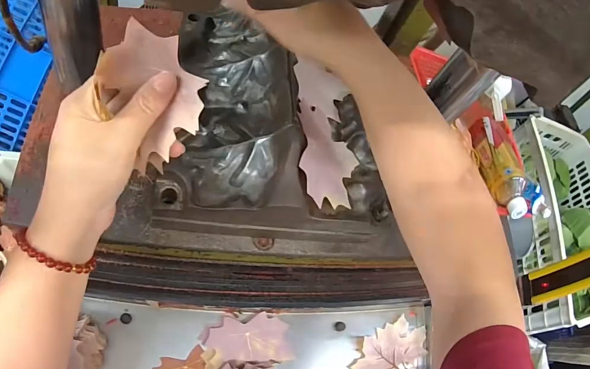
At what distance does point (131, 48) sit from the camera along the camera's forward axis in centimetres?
19.3

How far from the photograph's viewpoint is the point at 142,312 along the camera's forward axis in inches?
14.05

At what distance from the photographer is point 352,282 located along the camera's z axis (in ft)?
1.274

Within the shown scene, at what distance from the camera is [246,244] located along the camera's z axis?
316 mm

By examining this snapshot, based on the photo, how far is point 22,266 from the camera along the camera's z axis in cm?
16.3

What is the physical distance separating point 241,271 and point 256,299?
0.119 ft

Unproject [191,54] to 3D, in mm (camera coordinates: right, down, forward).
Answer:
(-95, -121, 314)

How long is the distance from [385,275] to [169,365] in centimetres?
25.7

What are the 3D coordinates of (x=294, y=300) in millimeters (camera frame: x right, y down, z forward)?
(2, 123, 375)

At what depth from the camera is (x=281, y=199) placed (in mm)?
262

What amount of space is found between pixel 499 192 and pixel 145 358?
0.548m

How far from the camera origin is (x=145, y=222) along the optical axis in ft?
0.954

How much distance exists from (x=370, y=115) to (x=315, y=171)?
0.213 ft

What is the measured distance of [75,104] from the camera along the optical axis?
0.186 meters

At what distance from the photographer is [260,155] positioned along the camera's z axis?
0.281 meters

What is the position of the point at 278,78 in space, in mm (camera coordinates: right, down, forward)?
(-12, -89, 299)
